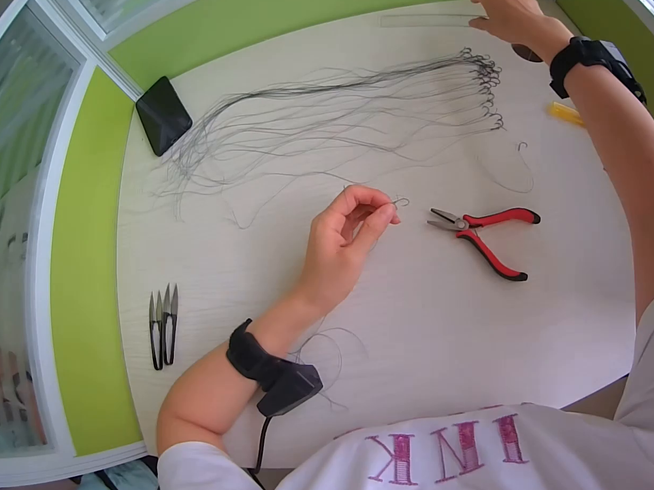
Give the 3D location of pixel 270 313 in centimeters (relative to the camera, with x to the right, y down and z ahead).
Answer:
(-5.5, 6.5, 30.7)

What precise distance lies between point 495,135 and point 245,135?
319 mm

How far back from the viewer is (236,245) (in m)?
0.381

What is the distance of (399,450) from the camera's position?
0.747 ft

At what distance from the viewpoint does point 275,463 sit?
32.8 cm

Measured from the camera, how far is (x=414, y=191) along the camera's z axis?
33.8 cm

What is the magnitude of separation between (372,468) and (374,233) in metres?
0.196

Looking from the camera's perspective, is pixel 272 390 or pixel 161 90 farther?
pixel 161 90

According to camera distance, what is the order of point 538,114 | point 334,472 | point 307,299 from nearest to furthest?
point 334,472
point 307,299
point 538,114

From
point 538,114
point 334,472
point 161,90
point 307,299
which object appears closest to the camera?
point 334,472

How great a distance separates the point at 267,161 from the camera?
0.395 metres

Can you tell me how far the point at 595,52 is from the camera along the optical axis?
0.606ft

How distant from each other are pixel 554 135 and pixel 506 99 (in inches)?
3.10

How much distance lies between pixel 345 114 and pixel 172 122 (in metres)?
0.284

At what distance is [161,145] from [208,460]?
1.404ft

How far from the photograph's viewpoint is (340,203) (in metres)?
0.279

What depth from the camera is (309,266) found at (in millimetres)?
289

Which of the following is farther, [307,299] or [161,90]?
[161,90]

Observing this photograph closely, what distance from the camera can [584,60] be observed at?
187 mm

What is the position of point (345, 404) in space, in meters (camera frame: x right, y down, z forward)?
(0.014, 0.166, 0.312)

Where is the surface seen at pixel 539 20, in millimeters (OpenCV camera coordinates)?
(210, -231, 224)

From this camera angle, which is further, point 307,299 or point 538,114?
point 538,114

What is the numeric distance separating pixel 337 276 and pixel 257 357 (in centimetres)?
10.9
